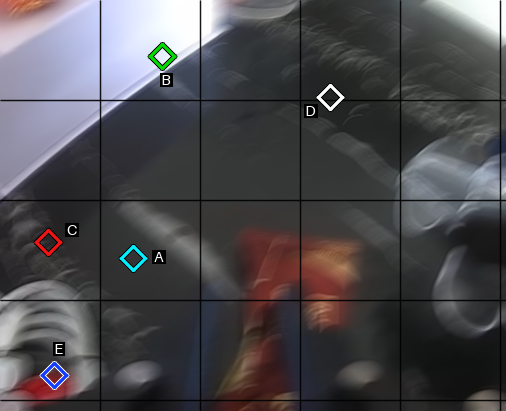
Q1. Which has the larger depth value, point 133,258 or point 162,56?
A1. Point 162,56.

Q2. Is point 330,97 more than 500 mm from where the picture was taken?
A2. No.

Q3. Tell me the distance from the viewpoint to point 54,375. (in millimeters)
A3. 115 mm.

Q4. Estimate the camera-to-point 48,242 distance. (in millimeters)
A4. 147 mm.

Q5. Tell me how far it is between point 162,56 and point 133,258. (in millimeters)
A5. 103 mm.

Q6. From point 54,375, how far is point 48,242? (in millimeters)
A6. 54 mm.

